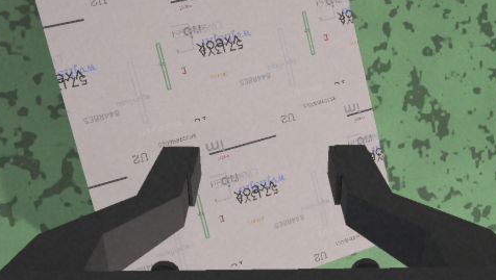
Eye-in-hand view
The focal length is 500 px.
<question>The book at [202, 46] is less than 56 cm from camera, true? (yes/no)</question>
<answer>Yes</answer>
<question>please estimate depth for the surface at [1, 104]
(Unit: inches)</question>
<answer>9.6 in</answer>
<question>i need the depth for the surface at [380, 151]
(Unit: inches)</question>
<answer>10.0 in</answer>
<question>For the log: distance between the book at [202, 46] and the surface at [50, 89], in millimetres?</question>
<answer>79 mm</answer>
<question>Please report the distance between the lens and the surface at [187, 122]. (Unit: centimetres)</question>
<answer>23.1 cm</answer>
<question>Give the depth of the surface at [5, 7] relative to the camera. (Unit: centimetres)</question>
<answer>24.0 cm</answer>
